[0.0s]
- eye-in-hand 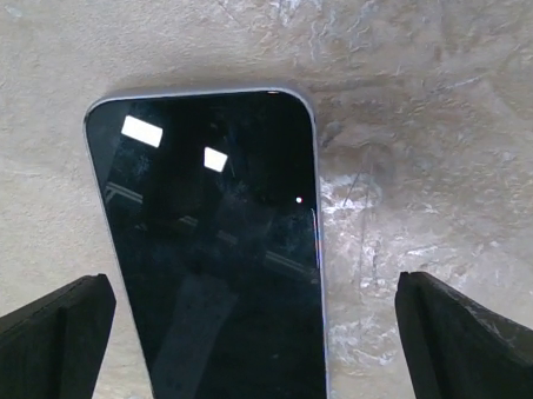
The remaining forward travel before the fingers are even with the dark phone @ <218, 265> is two centimetres.
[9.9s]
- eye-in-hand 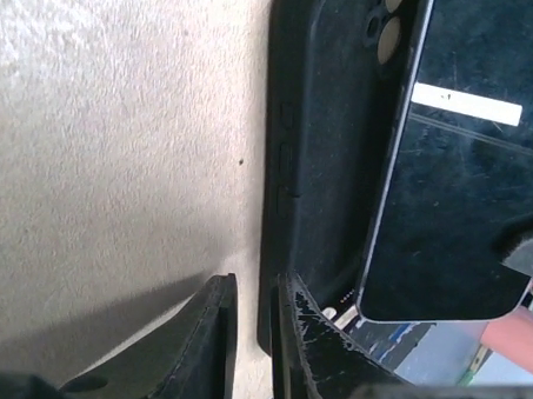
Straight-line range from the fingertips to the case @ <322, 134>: five centimetres.
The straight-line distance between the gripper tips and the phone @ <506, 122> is nine centimetres.
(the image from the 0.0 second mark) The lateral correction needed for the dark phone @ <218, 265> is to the left.
